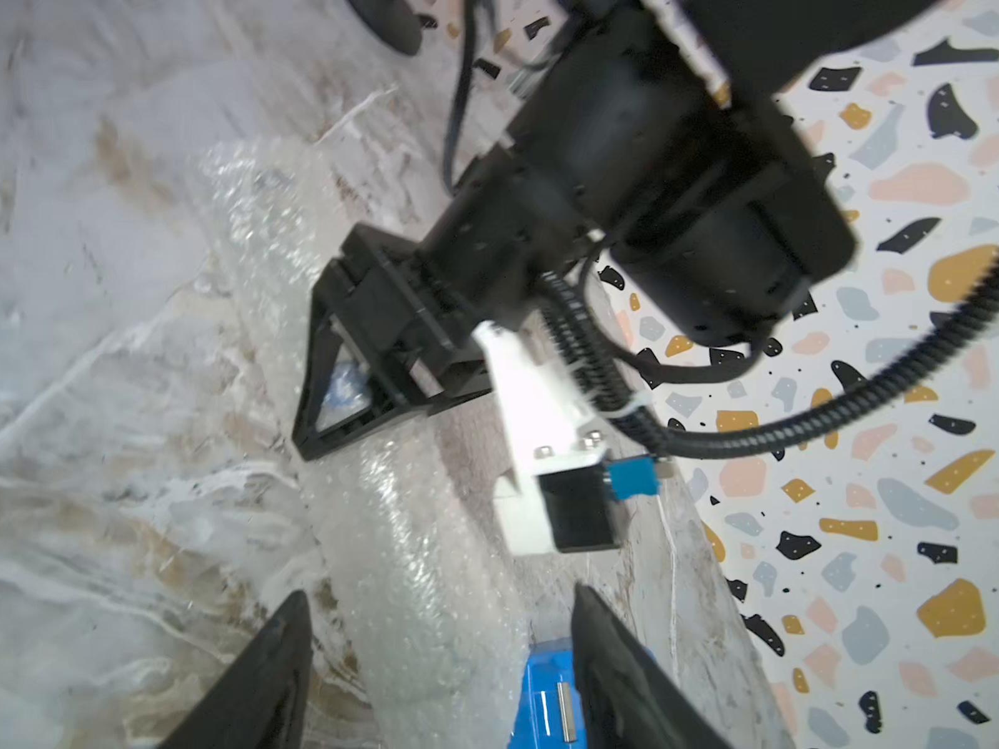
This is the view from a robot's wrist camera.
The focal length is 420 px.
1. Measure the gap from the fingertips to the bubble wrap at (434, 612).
Distance is 9.5 centimeters.
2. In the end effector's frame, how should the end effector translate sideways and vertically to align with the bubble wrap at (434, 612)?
You'd move 0.5 centimeters to the left and 7.7 centimeters down.
